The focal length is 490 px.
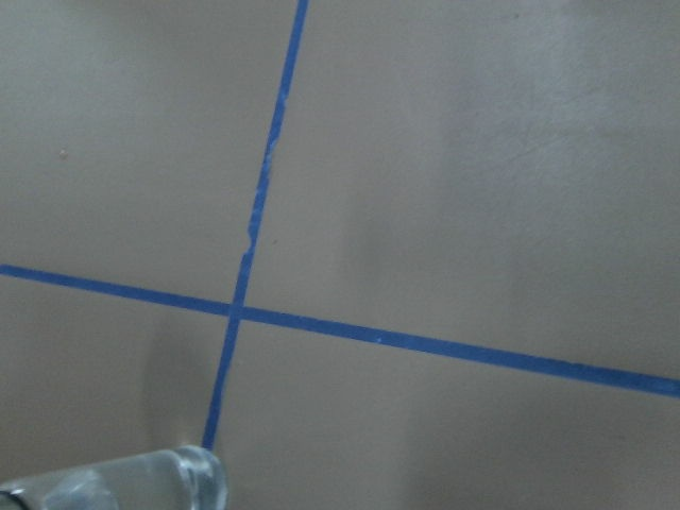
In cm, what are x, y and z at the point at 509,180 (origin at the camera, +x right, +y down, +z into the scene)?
(11.3, -4.9, 33.1)

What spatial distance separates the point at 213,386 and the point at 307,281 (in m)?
0.106

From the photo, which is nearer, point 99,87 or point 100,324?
point 100,324

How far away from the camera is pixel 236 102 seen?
0.416 meters

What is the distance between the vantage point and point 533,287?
31.2 cm

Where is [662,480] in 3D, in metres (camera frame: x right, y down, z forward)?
(0.177, 0.126, 0.270)

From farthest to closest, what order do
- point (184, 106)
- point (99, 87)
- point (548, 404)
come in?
point (99, 87)
point (184, 106)
point (548, 404)

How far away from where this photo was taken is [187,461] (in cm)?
33.4

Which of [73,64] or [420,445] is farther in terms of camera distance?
[73,64]

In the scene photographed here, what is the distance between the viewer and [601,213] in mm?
308

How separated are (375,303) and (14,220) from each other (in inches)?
14.48

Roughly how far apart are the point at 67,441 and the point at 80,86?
329mm

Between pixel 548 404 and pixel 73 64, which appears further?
pixel 73 64

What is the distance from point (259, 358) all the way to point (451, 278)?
5.88 inches

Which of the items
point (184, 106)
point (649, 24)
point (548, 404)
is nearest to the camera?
point (548, 404)

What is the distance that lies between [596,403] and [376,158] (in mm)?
215

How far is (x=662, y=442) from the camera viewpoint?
273 millimetres

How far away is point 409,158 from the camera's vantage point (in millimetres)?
356

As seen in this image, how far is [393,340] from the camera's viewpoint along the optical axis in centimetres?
33.2

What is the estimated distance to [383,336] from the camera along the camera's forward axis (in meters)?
0.335

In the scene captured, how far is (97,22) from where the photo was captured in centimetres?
49.2

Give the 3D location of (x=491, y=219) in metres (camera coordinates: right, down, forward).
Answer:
(0.100, -0.023, 0.329)

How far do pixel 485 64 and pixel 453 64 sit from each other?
0.023 metres
